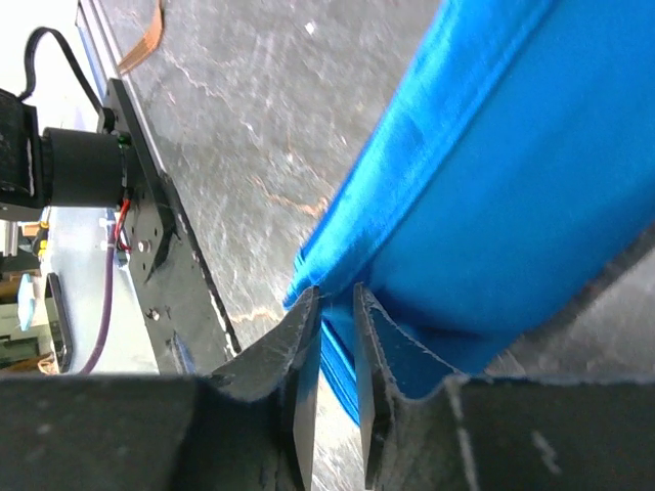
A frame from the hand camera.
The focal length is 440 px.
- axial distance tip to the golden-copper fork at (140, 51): 10.9 inches.
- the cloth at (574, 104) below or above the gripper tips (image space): Above.
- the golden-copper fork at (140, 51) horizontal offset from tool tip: Left by 6.6 inches.
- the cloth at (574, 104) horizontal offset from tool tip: Right by 2.1 inches.
